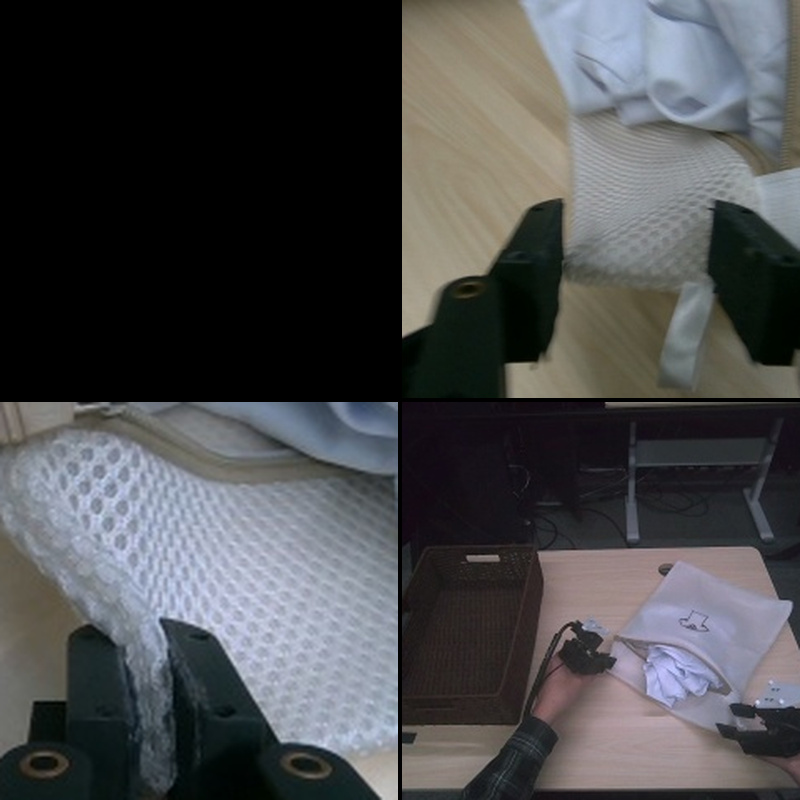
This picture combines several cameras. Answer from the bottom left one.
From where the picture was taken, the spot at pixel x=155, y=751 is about 0.09 meters away.
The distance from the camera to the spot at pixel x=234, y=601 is 0.13 meters.
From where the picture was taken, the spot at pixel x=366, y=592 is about 0.14 meters away.
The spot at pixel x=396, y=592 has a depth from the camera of 0.15 meters.
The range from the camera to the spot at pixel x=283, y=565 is 0.14 meters.
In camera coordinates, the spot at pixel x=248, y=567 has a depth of 0.14 meters.
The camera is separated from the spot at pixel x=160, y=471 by 0.13 meters.
